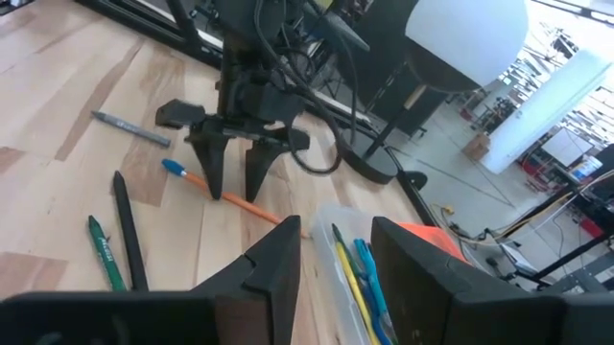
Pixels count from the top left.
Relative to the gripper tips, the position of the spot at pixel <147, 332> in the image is lower.
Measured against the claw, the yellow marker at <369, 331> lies right.
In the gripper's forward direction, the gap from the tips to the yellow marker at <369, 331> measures 15.1 centimeters.
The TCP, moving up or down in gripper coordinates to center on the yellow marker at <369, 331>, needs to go 21.1 centimeters down.
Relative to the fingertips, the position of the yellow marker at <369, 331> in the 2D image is lower.
